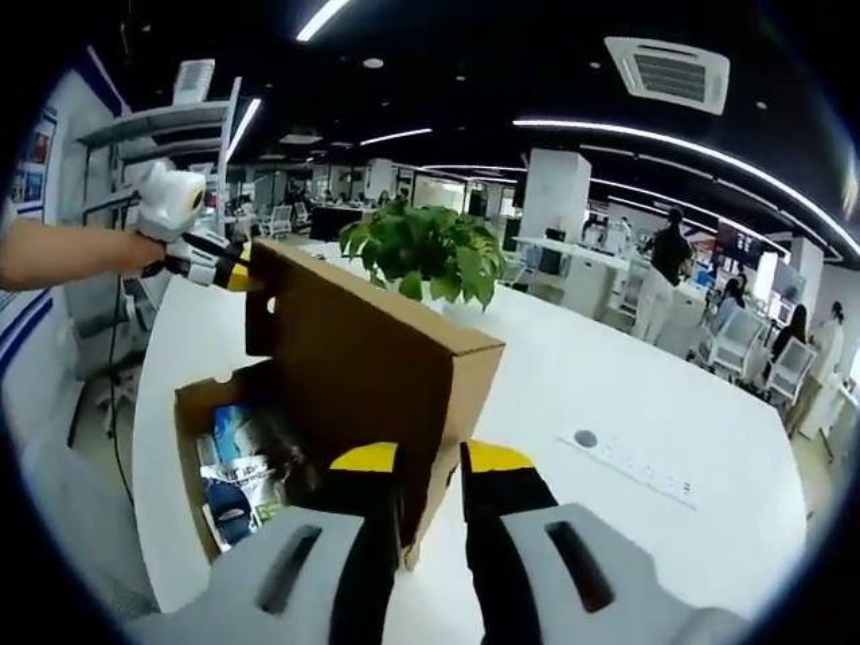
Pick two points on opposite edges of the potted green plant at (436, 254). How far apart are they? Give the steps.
True size ≈ 37.6 cm
Endpoints: (340, 243), (505, 263)
Size in the image = sqrt((505 - 340)^2 + (263 - 243)^2) = 166 px
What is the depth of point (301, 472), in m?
0.232
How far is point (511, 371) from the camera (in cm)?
53.9
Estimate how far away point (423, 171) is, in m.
5.725
